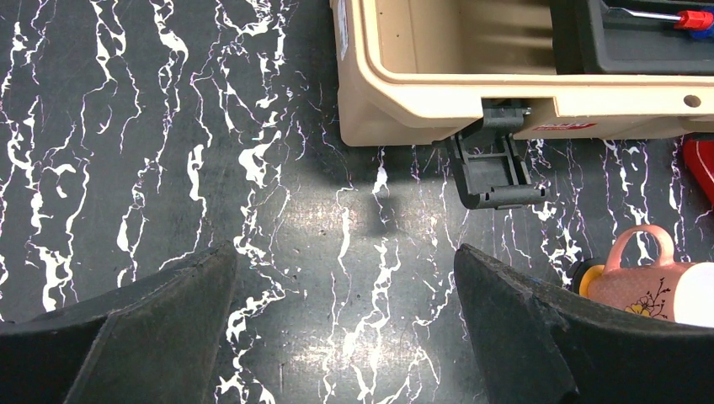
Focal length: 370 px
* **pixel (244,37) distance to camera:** 0.36 m.
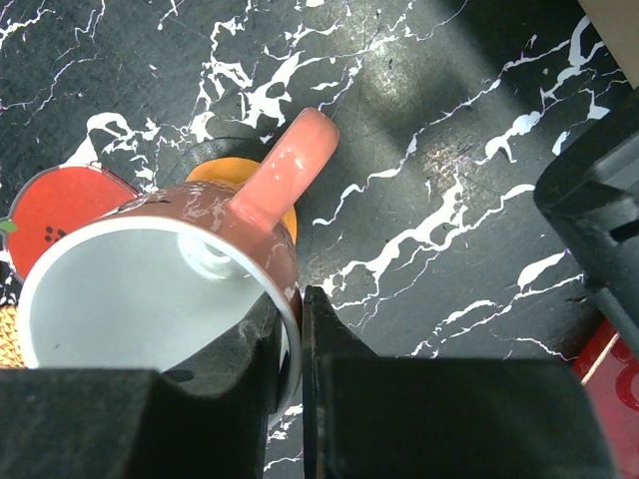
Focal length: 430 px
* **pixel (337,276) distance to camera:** 0.23 m.
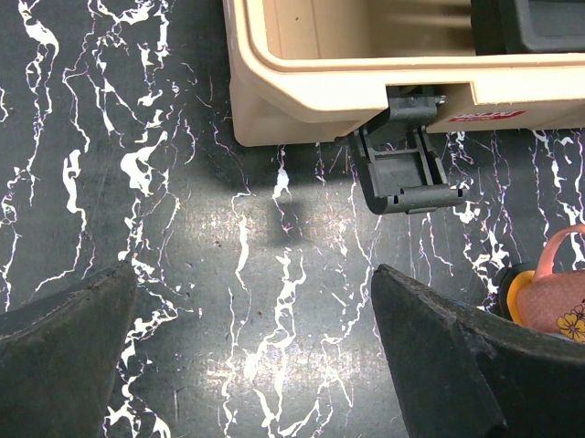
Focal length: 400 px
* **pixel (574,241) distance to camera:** 0.44 m.
